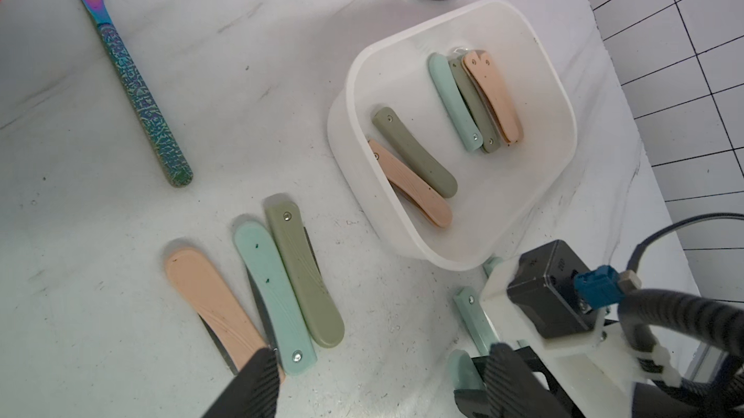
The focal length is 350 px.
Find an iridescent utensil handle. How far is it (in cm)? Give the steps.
Location: (179, 173)
Edges: (101, 24), (185, 185)
Apparent size = √((185 − 101)² + (185 − 24)²) = 182 px
Actual size ≈ 10.5 cm
Depth = focal length × actual size / apparent size = 350 × 10.5 / 182 = 20.2 cm
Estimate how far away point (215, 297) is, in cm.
20.9
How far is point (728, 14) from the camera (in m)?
0.502
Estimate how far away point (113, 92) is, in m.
0.214
